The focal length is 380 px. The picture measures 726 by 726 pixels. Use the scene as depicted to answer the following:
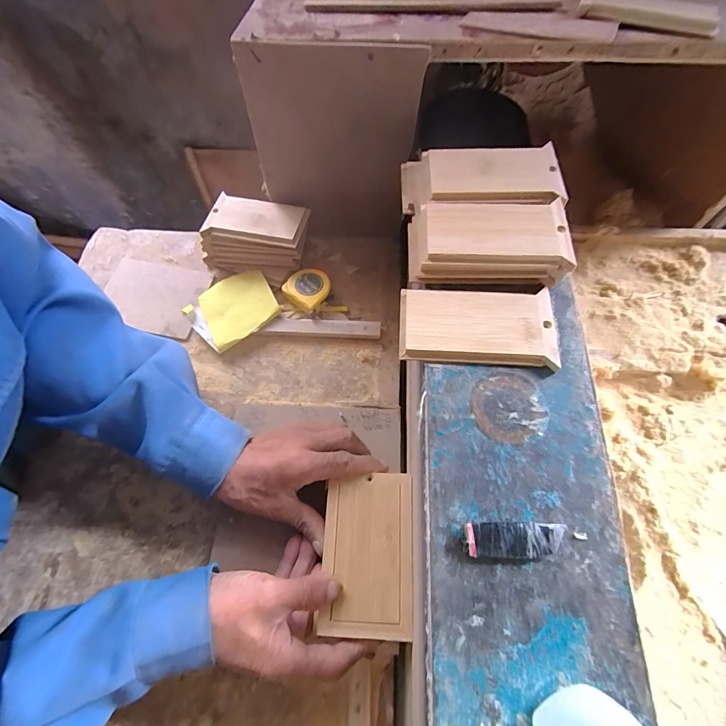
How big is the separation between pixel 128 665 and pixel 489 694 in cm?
22.9

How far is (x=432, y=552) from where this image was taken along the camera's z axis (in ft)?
0.810

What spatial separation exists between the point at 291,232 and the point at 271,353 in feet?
0.487

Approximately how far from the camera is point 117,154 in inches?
48.47

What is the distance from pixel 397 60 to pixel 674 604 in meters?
0.557

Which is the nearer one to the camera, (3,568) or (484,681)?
(484,681)

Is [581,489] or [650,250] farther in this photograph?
[650,250]

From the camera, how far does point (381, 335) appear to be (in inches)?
19.14

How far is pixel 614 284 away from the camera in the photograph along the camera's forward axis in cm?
48.9

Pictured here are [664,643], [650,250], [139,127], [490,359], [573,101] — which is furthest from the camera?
[139,127]

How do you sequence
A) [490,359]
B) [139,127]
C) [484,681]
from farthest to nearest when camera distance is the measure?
[139,127], [490,359], [484,681]

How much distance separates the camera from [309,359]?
470mm

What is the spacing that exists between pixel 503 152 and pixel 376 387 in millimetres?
273

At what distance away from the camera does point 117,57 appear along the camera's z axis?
38.93 inches

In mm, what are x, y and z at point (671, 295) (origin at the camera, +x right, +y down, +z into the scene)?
(393, -86, 485)

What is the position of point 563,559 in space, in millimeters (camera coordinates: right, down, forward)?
(128, 126, 244)

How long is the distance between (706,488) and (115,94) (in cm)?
153.0

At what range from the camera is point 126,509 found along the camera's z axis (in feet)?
1.314

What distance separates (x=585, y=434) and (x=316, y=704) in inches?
12.58

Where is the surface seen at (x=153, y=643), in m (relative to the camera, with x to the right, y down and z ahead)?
(-0.140, 0.187, 0.254)

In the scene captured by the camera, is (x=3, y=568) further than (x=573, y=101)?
No

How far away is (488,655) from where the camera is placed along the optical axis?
225mm

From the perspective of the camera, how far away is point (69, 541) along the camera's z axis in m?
0.390
